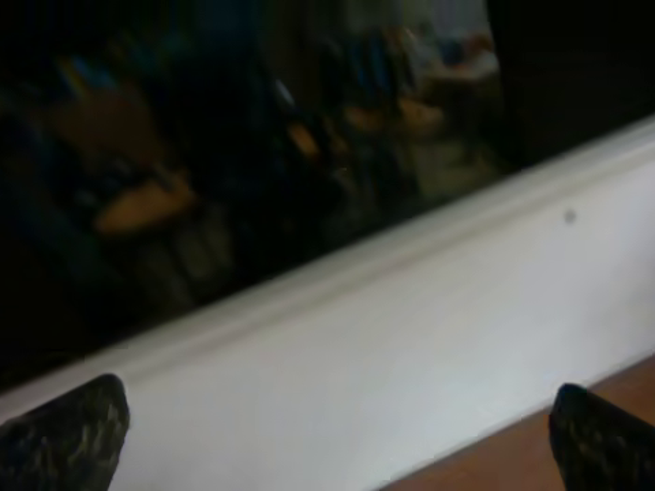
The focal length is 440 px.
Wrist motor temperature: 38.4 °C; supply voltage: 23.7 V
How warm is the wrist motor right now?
38.4 °C

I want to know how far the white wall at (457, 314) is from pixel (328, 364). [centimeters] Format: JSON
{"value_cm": 18.9}

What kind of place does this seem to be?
Apparently indoors, beside a pale wall

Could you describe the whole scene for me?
The view is tilted and blurry, with a broad white band running diagonally across it. Above the band is a dark area, perhaps a window or reflection, showing dim shapes that look like a cluttered room. Two dark, speckled gripper fingers poke in at the lower corners, and a bit of brown surface shows at the lower right.

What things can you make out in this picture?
I can see a pale wall or panel with a small dark spot, a dark glassy area with blurry furniture-like shapes, a strip of brown surface, and two dark gripper fingers.

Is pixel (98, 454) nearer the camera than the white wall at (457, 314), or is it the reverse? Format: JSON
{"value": "pixel (98, 454)"}

